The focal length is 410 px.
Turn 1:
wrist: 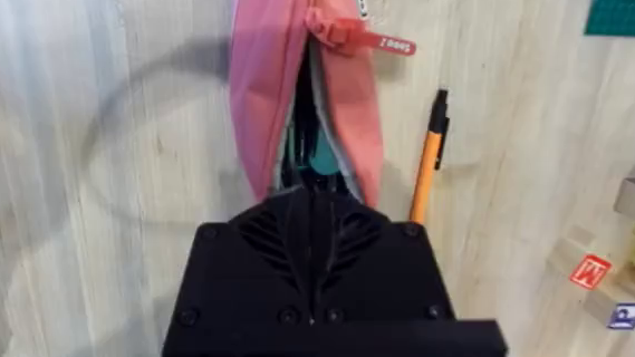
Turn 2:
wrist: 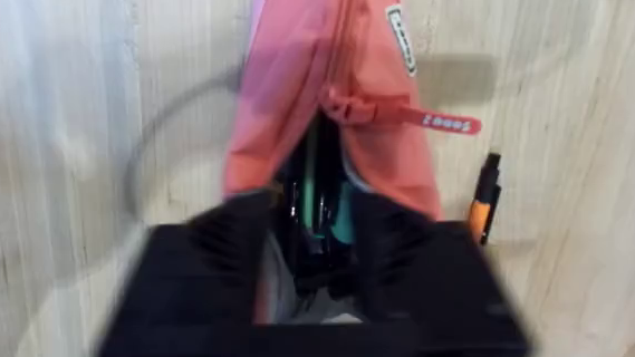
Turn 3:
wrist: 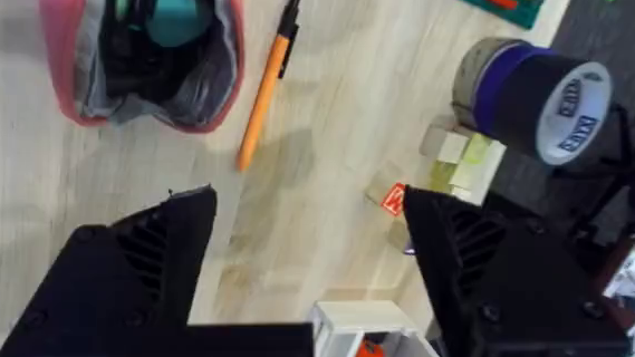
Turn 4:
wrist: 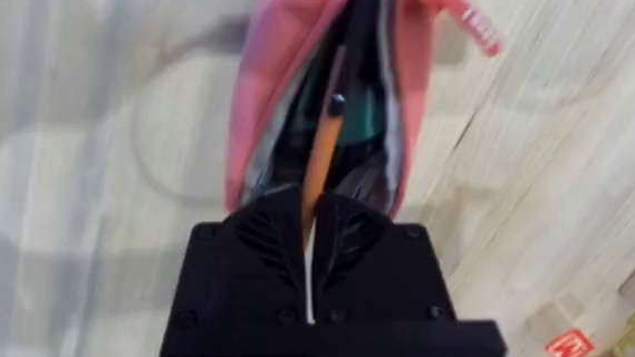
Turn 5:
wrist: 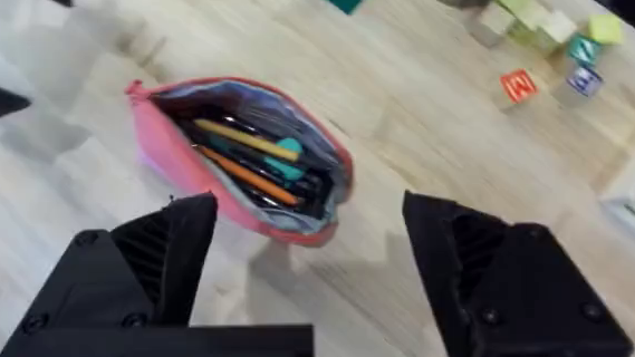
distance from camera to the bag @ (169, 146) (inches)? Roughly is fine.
The depth is 14 inches.
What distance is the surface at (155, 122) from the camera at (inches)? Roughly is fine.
Estimated at 14 inches.
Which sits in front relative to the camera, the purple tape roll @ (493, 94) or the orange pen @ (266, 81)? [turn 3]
The orange pen is closest.
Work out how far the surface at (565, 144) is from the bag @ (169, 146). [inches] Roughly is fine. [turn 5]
roughly 16 inches
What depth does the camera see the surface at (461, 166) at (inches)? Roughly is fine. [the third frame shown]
The depth is 17 inches.
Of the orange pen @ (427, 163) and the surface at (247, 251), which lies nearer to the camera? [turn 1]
Going with the surface at (247, 251).
